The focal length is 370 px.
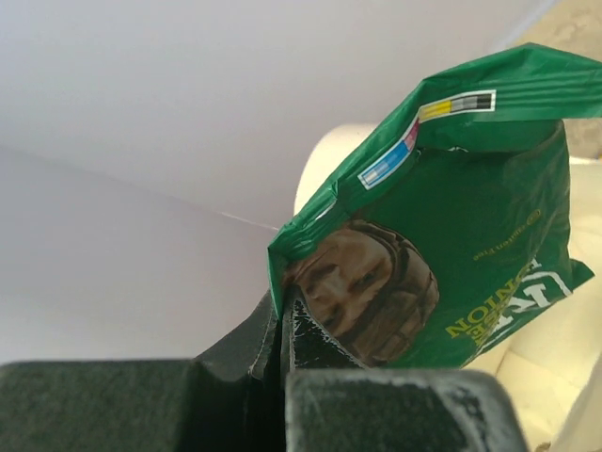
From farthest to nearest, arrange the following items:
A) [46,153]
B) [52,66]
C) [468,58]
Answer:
[468,58], [46,153], [52,66]

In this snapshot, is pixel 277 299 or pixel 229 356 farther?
pixel 277 299

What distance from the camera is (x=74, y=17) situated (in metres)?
0.437

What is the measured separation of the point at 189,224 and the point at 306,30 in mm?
375

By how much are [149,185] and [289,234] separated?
1.982 ft

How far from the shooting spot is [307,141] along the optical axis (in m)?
0.669

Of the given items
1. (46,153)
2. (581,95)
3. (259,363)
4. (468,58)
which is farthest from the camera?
(468,58)

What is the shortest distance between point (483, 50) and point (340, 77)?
0.249 metres

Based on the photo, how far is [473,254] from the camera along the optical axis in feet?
0.537

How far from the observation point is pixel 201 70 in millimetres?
518

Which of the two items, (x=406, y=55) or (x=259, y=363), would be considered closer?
(x=259, y=363)

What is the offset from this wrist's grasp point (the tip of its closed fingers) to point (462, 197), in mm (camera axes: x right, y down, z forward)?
(72, -38, 1)

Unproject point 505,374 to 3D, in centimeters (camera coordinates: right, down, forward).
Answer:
(27.1, 19.6, 49.0)

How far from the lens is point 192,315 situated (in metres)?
0.552

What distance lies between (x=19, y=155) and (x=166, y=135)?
8.20 inches

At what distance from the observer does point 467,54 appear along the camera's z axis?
607mm

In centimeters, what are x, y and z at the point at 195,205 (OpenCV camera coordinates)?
(-21.3, -4.5, 70.4)

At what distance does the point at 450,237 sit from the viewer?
0.515ft

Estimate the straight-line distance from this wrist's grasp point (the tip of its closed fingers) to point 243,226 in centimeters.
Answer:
62.9

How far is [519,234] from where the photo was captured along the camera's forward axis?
6.47 inches

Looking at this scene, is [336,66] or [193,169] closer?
[336,66]

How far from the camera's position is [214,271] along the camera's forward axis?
63.5cm

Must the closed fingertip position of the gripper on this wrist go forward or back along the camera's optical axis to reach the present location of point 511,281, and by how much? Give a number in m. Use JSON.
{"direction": "forward", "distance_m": 0.026}

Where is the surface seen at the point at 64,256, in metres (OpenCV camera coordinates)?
(-0.316, 0.036, 0.474)

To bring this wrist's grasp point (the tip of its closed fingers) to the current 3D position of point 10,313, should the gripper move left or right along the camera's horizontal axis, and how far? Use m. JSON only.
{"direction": "left", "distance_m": 0.316}

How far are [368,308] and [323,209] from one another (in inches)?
2.29

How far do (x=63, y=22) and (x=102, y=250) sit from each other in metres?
0.292
